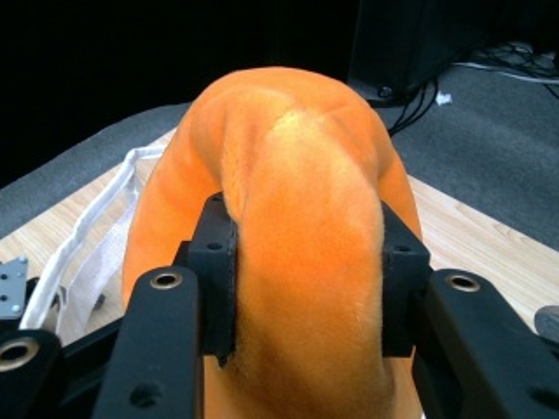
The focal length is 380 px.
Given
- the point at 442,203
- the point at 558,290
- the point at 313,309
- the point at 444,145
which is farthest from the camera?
the point at 444,145

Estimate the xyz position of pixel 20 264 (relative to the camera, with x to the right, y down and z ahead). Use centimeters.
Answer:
(-21.7, 4.6, 30.6)

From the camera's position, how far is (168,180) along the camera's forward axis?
0.130 metres

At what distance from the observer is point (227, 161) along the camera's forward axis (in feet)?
0.298

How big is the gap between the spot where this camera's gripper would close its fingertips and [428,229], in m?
0.380

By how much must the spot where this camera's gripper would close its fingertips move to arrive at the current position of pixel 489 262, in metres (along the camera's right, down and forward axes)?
(0.224, 0.051, 0.308)

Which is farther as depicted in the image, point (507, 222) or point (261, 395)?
point (507, 222)

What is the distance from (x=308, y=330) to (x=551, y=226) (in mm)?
1393

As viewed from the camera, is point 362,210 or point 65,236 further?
point 65,236

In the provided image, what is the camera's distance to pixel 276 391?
76 millimetres

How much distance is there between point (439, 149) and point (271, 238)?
4.889ft

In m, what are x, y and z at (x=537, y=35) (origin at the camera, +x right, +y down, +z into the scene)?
(1.147, -0.776, 1.738)

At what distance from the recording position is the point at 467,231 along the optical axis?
0.448 m

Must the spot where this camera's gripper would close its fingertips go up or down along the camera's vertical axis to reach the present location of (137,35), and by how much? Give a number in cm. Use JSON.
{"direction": "up", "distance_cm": 50.8}

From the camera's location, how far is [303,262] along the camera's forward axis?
75 millimetres

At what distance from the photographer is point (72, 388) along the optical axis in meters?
0.062

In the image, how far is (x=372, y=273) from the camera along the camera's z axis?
0.246ft

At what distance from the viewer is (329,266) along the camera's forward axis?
7.4 cm

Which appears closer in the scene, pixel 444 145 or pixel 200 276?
pixel 200 276

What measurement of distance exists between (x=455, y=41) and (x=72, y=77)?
1444 mm

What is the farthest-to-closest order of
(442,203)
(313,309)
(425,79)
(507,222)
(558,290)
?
1. (425,79)
2. (507,222)
3. (442,203)
4. (558,290)
5. (313,309)

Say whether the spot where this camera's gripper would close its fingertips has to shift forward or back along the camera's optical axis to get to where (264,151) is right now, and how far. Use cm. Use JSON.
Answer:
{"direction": "back", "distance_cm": 3.1}

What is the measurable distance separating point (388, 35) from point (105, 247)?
1409 mm

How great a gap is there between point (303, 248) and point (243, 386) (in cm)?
3.2

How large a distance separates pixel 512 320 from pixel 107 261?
0.941ft

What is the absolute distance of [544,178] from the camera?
4.303 feet

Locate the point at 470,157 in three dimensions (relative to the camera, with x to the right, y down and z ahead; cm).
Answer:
(68.4, -18.5, 138.9)
